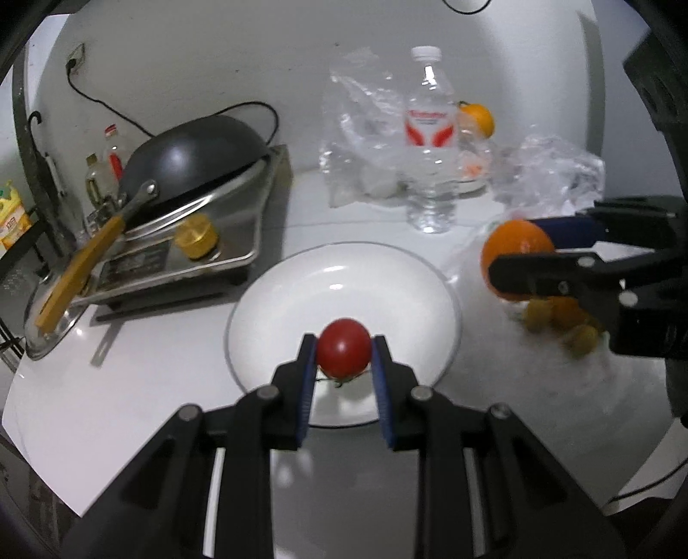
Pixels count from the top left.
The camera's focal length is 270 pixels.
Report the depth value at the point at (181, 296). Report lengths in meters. Around 0.264 meters.
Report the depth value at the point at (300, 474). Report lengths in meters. Around 0.130 meters.
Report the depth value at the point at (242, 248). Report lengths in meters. Around 0.216 meters.
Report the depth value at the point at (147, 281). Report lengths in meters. Around 0.210 meters.
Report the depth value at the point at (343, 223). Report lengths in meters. Around 0.360 meters.
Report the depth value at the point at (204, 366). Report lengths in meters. Around 0.202 meters.
